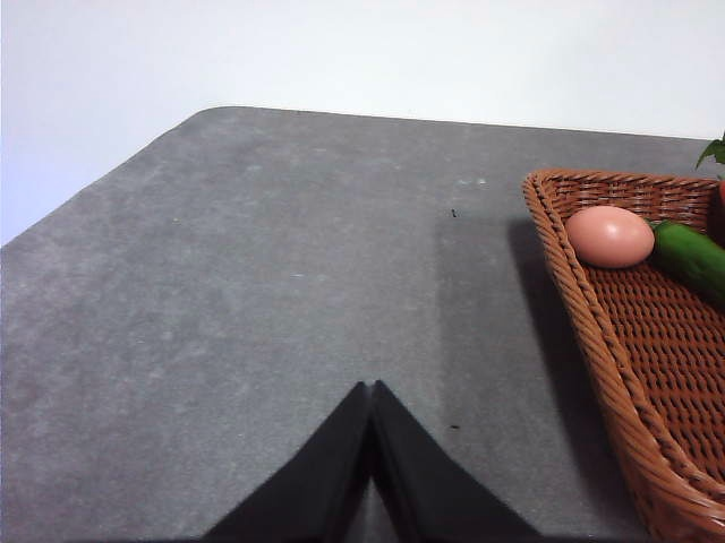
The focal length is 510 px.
* **camera range gap the green vegetable near x=693, y=255 over the point at x=209, y=385 (millimeters):** 60
* **camera proximity the basket near x=588, y=329 vs the point at x=121, y=328:** basket near x=588, y=329
* **the point at x=360, y=311 depth (from camera) (millimeters):** 345
* **the point at x=42, y=205 distance to camera (millimeters):** 825
* **the point at x=421, y=231 depth (from camera) (millimeters):** 443
* **depth to the point at x=35, y=123 (millimeters):** 756
* **camera depth of the point at x=631, y=165 (millimeters):** 593
